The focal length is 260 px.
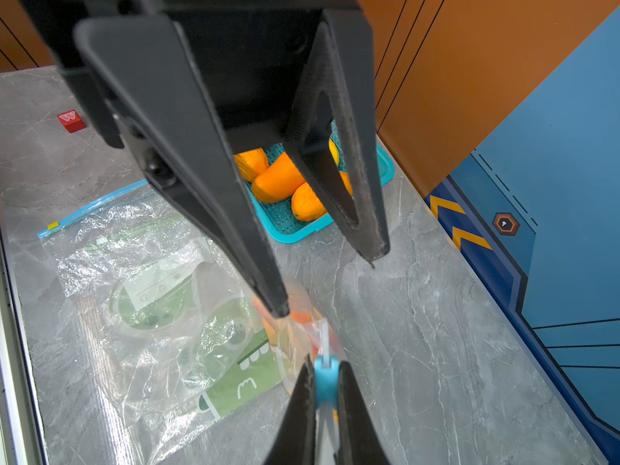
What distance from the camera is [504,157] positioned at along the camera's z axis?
417 mm

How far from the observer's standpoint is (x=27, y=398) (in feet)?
1.209

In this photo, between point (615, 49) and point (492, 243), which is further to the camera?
point (492, 243)

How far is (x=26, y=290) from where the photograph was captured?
413 millimetres

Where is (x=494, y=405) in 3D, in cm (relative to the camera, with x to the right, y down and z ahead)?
(32.6, 28.2, 44.3)

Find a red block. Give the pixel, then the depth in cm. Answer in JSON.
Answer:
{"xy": [70, 119], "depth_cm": 50.7}

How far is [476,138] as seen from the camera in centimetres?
44.6

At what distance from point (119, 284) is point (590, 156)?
70.1 centimetres

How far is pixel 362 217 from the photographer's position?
0.314ft

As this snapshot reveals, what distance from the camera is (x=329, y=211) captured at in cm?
11.6

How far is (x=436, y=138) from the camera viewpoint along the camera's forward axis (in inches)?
20.46

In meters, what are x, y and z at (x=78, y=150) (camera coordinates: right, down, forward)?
(-0.425, -0.142, 0.506)

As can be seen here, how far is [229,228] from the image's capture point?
0.236 ft

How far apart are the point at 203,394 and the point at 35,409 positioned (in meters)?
0.204

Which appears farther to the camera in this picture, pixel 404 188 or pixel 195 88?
pixel 404 188

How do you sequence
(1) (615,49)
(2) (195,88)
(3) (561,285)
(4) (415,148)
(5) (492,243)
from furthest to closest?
(4) (415,148), (5) (492,243), (3) (561,285), (1) (615,49), (2) (195,88)

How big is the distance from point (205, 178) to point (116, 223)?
497 mm

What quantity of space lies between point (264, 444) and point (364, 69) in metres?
0.452
